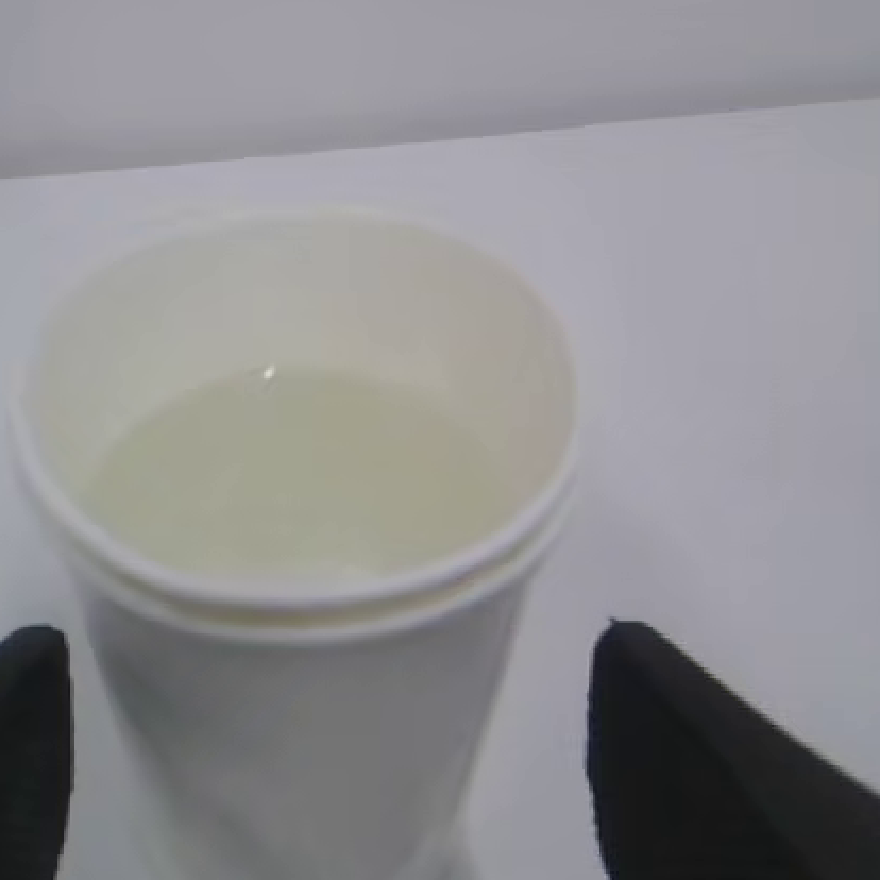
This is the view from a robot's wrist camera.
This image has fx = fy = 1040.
Straight-line distance, gripper fingertips to the cup at (300,785)?
2 inches
